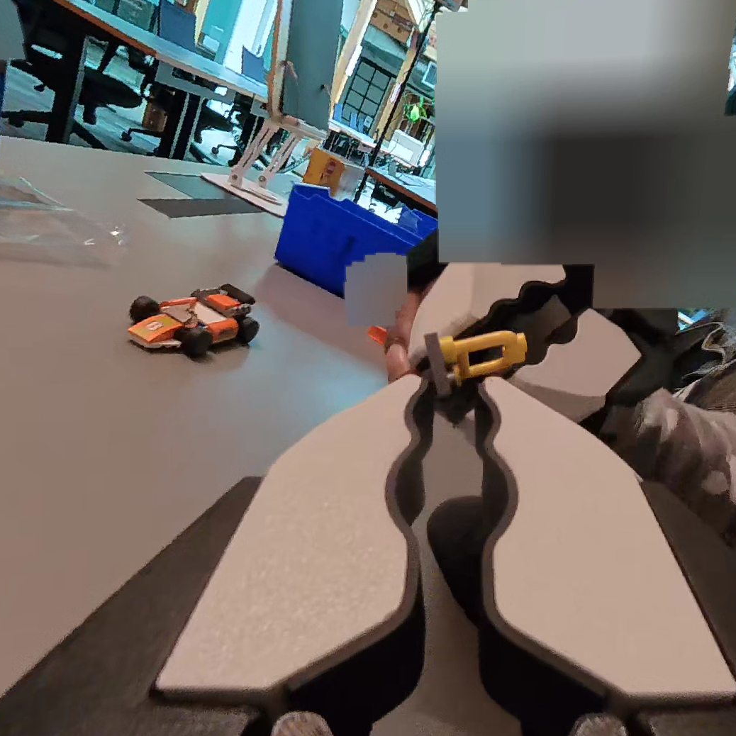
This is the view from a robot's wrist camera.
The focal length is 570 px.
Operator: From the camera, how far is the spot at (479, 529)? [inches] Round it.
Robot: I'd estimate 13 in.
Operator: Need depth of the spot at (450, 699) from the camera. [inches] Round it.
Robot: I'd estimate 9 in.
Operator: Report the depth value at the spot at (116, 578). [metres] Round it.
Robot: It's roughly 0.24 m from the lens.
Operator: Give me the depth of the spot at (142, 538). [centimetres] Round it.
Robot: Its depth is about 26 cm.
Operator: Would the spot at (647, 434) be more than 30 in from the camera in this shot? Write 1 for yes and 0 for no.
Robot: 0
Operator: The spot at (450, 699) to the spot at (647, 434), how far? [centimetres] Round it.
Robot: Somewhere around 19 cm.
